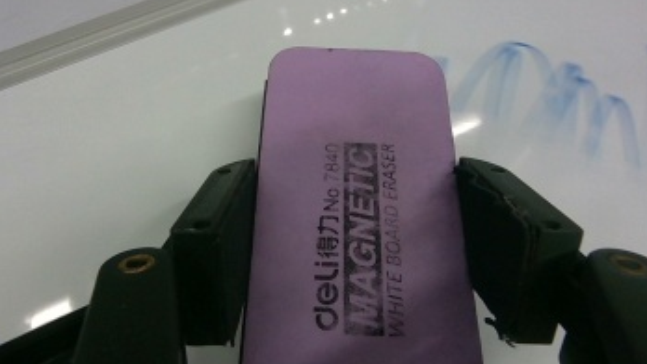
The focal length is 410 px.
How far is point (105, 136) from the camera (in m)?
0.140
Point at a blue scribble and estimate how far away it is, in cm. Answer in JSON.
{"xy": [571, 101], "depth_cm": 14.4}
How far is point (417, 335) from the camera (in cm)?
7.6
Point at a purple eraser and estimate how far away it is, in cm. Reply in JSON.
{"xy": [359, 324], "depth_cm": 7.6}
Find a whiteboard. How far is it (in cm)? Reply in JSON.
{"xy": [69, 162], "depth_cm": 13.6}
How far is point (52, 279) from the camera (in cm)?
12.0
